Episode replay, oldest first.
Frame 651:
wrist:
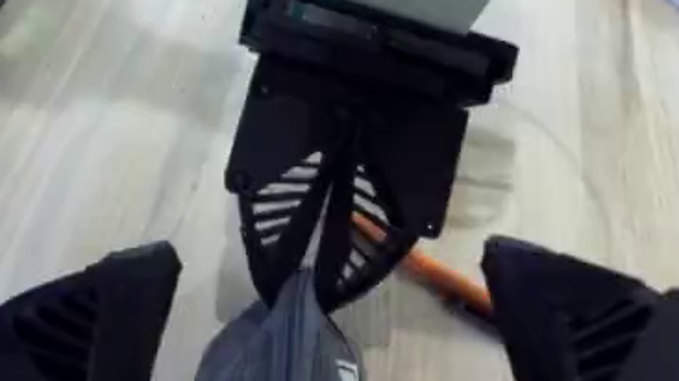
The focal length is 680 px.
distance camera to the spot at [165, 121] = 39.4 cm
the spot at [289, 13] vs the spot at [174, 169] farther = the spot at [174, 169]
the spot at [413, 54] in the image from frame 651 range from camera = 24.4 cm
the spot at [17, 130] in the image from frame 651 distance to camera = 37.1 cm
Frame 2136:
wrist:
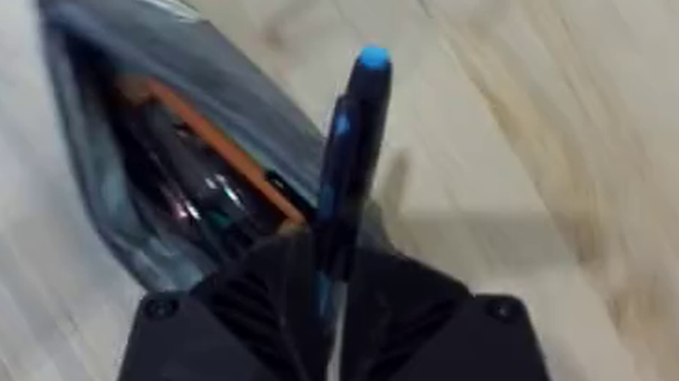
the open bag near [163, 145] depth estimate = 36.1 cm
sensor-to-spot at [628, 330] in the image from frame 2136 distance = 39.8 cm
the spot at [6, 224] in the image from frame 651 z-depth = 33.9 cm
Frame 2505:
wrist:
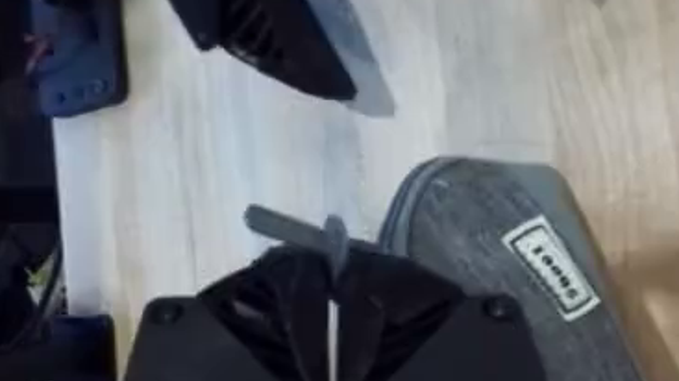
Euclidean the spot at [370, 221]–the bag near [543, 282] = 11.1 cm
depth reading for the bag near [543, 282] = 23.5 cm
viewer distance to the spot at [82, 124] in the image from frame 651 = 38.2 cm
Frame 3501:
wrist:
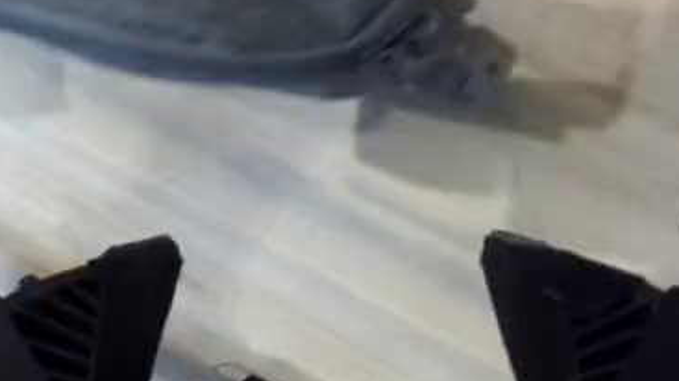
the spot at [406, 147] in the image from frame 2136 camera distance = 39.5 cm
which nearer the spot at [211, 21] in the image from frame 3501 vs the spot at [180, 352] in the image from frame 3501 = the spot at [211, 21] in the image from frame 3501
